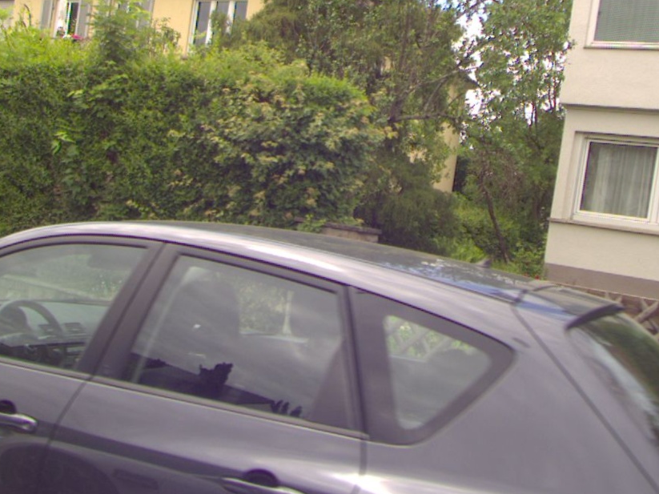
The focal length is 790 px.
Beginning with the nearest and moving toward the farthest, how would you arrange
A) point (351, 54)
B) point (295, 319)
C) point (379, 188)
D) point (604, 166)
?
point (295, 319)
point (379, 188)
point (351, 54)
point (604, 166)

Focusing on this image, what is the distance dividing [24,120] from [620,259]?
9.31 m

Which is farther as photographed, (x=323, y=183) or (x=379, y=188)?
(x=379, y=188)

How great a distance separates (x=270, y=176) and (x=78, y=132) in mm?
2176

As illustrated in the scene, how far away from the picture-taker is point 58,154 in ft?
24.7

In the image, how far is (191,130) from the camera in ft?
22.0

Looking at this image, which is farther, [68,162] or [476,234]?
[476,234]

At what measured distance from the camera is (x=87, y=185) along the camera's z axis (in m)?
7.39

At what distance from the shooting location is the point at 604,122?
42.5ft

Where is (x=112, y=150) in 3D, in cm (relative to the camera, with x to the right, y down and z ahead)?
(-203, -87, 729)

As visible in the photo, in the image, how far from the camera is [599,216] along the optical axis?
1305 cm

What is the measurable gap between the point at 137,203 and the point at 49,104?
4.67 feet

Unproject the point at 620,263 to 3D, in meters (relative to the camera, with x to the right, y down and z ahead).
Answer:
(4.63, 0.23, 12.76)

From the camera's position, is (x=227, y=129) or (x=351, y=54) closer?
(x=227, y=129)

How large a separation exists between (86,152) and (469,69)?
222 inches

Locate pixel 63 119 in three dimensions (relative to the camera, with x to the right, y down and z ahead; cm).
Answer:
(-252, -116, 738)

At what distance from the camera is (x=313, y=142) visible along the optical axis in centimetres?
618

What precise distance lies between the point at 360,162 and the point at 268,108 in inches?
44.6

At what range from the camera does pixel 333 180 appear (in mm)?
6426

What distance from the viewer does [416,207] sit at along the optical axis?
39.9ft

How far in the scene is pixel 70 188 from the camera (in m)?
7.54

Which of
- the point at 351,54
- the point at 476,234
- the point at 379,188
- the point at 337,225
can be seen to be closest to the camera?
the point at 337,225

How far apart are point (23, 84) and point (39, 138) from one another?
58 centimetres
